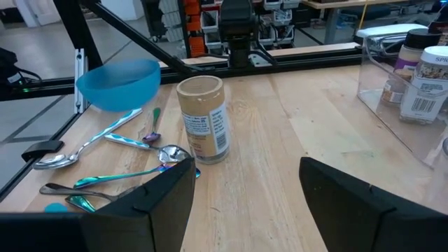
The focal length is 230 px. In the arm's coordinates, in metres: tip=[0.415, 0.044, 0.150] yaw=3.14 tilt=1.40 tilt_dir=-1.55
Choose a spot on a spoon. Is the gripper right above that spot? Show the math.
Spoon: pixel (61, 161)
Where the gripper would land: below the image
Offset right in the image: about -0.269 m
Offset up in the image: about 0.175 m
Image right, in the arm's axes = (cos(yaw), sin(yaw)) = (cos(3.14), sin(3.14)) = (-1.000, 0.002)
Image up, in the arm's axes = (-sin(yaw), cos(yaw)) = (-0.002, -1.000)
Move = offset right * image right + offset up * image up = -0.269 * (-1.000, 0.002) + 0.175 * (-0.002, -1.000) = (0.269, -0.176) m
New position = tip + move = (0.415, 0.044) + (0.269, -0.176) = (0.684, -0.132) m
Length of the move = sqrt(0.269^2 + (-0.176)^2) = 0.321 m
Lined up (within 0.02 m)? 0.321 >= 0.02, so no
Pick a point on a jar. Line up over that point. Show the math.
Jar: pixel (427, 93)
Where the gripper would land: below the image
Offset right in the image: about 0.251 m
Offset up in the image: about 0.193 m
Image right, in the arm's axes = (cos(yaw), sin(yaw)) = (cos(3.14), sin(3.14)) = (-1.000, 0.002)
Image up, in the arm's axes = (-sin(yaw), cos(yaw)) = (-0.002, -1.000)
Move = offset right * image right + offset up * image up = 0.251 * (-1.000, 0.002) + 0.193 * (-0.002, -1.000) = (-0.251, -0.192) m
New position = tip + move = (0.415, 0.044) + (-0.251, -0.192) = (0.164, -0.148) m
Length of the move = sqrt((-0.251)^2 + (-0.192)^2) = 0.316 m
Lined up to begin with (within 0.02 m)? 0.316 >= 0.02, so no
